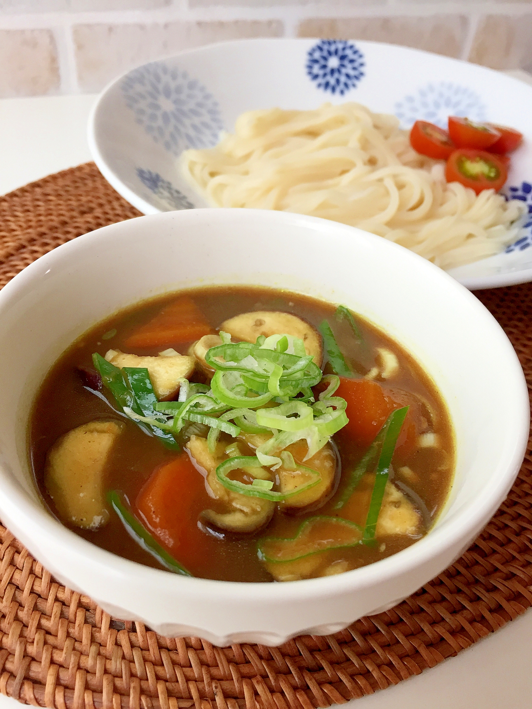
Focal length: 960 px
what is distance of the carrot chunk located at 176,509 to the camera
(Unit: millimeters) 256
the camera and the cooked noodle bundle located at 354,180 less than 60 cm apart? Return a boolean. true
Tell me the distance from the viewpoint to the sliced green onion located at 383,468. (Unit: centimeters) 26.8
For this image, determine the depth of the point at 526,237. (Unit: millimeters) 404
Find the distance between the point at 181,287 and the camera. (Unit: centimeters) 31.7
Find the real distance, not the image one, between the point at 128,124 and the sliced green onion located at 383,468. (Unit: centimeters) 22.7
